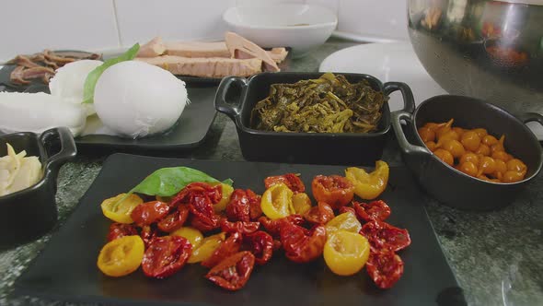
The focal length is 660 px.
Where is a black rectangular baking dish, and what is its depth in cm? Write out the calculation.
Position in the image: (302, 140)
Endpoints: (215, 107), (385, 135)
Size in pixels = √((385 − 215)² + (135 − 107)²) = 172 px
Real size ≈ 15.8 cm
Depth = focal length × real size ÷ size in pixels = 660 × 15.8 ÷ 172 = 60.6 cm
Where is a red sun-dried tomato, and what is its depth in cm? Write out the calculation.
Position in the image: (166, 256)
Endpoints: (144, 271), (188, 241)
Size in pixels = √((188 − 144)² + (271 − 241)²) = 53 px
Real size ≈ 4.1 cm
Depth = focal length × real size ÷ size in pixels = 660 × 4.1 ÷ 53 = 51.1 cm
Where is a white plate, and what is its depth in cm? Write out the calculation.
Position in the image: (386, 68)
Endpoints: (330, 54), (445, 91)
Size in pixels = √((445 − 330)² + (91 − 54)²) = 121 px
Real size ≈ 14.5 cm
Depth = focal length × real size ÷ size in pixels = 660 × 14.5 ÷ 121 = 79.1 cm
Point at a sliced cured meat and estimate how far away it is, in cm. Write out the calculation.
Position in the image: (206, 65)
Endpoints: (136, 59), (260, 68)
Size in pixels = √((260 − 136)² + (68 − 59)²) = 124 px
Real size ≈ 14.9 cm
Depth = focal length × real size ÷ size in pixels = 660 × 14.9 ÷ 124 = 79.3 cm
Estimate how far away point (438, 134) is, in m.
0.62
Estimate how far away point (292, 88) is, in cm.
66.8
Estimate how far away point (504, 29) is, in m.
0.59
